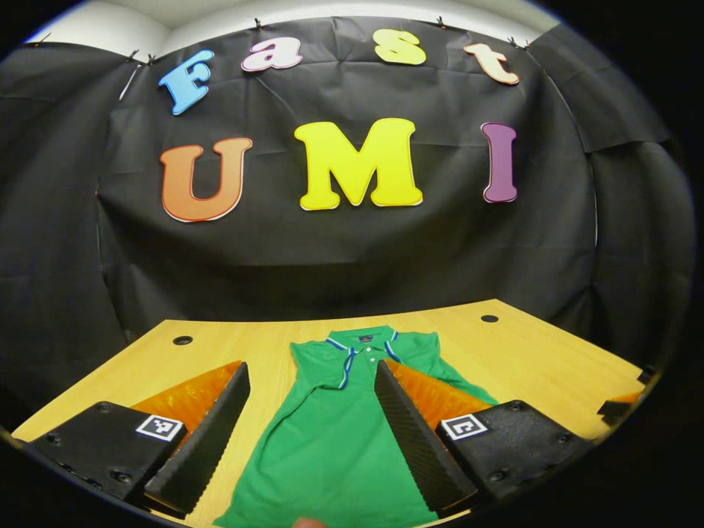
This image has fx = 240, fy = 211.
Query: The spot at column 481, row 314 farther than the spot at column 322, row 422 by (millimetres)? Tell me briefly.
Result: Looks like 353 mm.
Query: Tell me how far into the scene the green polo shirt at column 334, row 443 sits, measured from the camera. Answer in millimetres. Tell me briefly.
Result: Estimated at 240 mm.
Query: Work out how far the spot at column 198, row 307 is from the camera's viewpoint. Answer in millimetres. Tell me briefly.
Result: It's 656 mm away.
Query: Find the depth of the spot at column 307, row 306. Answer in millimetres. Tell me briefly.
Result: Maybe 713 mm.
